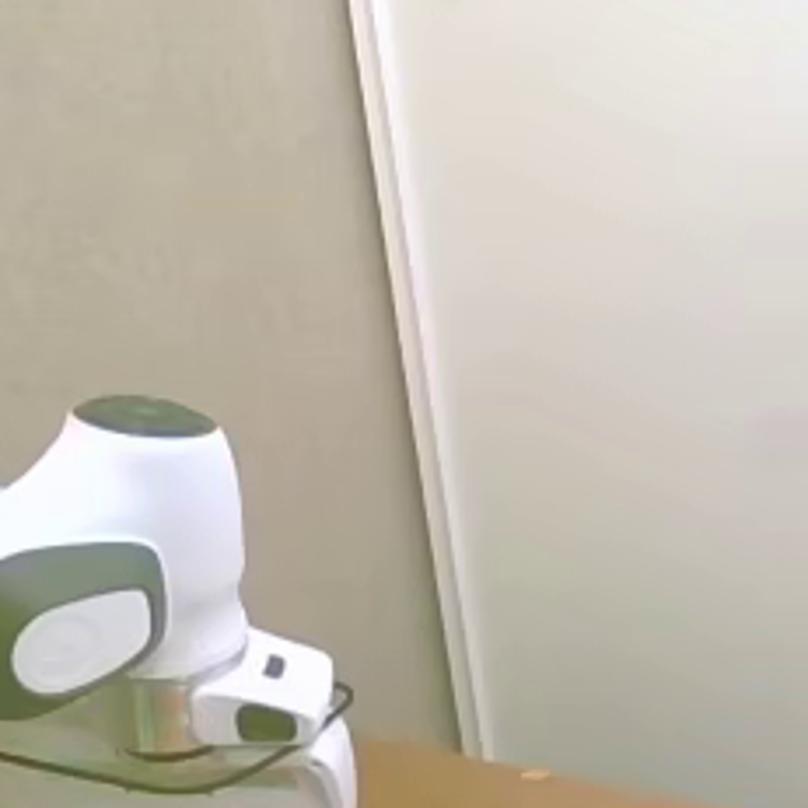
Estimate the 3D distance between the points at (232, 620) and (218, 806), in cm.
11.6
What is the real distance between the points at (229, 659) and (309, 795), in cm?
9.6
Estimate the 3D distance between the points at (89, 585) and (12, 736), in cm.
17.1
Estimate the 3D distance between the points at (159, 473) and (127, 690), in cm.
12.2
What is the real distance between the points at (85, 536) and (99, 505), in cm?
1.6
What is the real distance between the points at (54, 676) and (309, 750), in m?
0.16
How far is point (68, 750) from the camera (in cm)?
74.6
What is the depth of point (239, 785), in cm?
75.5
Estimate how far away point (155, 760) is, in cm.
73.2
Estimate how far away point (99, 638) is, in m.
0.63
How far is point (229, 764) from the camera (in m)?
0.75
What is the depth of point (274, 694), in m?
0.72
